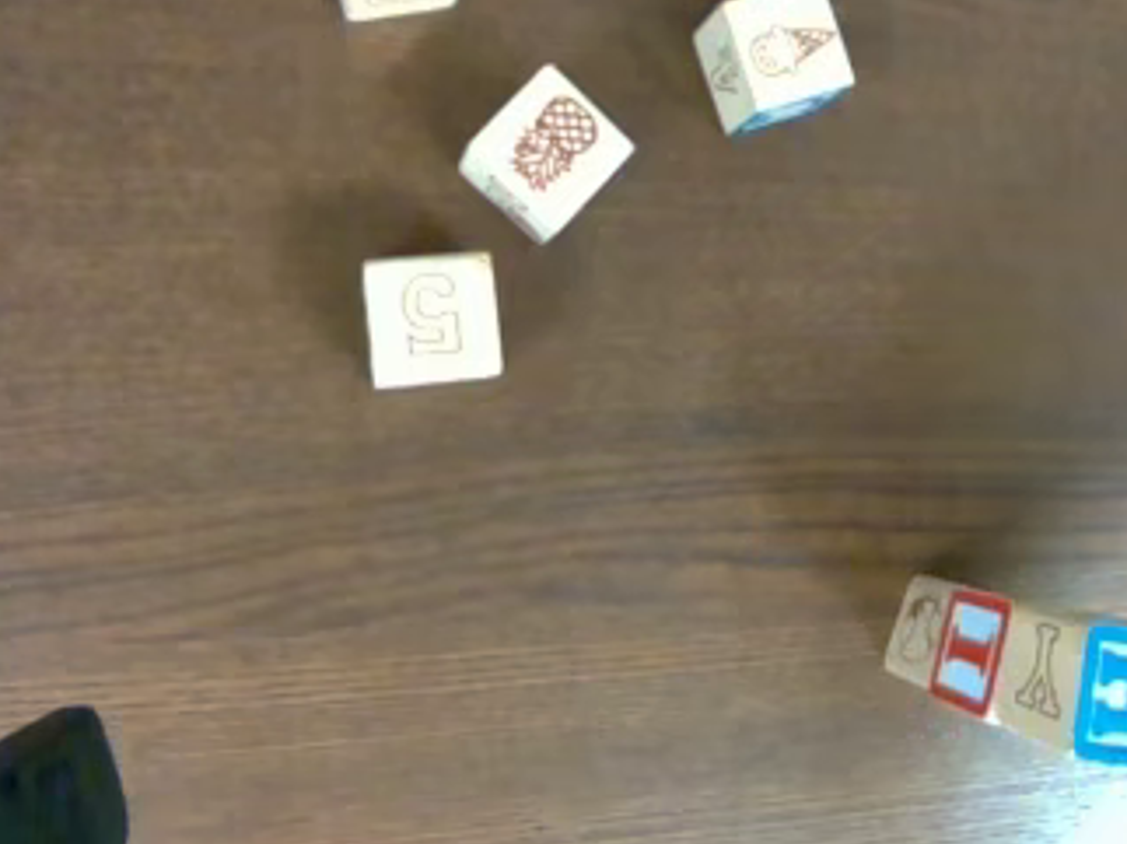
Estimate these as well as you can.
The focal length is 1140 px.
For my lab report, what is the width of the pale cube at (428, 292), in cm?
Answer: 3.0 cm
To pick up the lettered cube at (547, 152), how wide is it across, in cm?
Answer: 3.4 cm
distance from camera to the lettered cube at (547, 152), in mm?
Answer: 285 mm
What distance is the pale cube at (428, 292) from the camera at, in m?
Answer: 0.274 m
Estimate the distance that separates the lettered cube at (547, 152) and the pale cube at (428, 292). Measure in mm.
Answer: 46 mm
